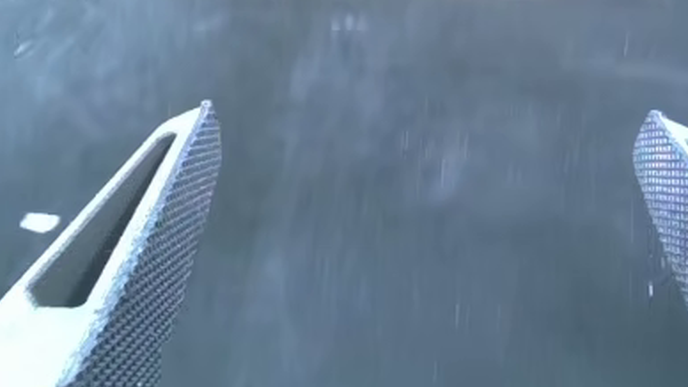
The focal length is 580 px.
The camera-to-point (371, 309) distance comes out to 326 mm.
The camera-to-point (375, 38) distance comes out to 418 mm.
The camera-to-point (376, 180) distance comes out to 362 mm.
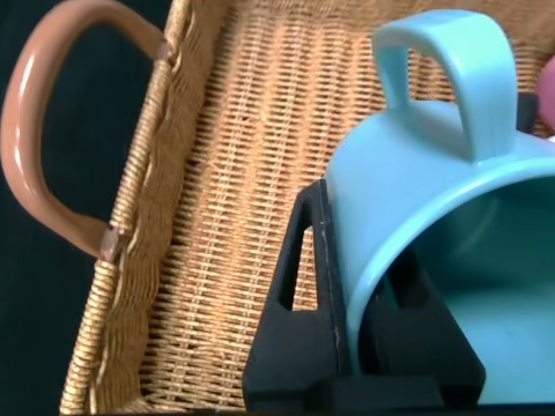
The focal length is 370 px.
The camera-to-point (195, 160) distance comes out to 253 mm.
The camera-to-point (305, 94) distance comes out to 262 mm.
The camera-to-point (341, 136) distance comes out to 257 mm.
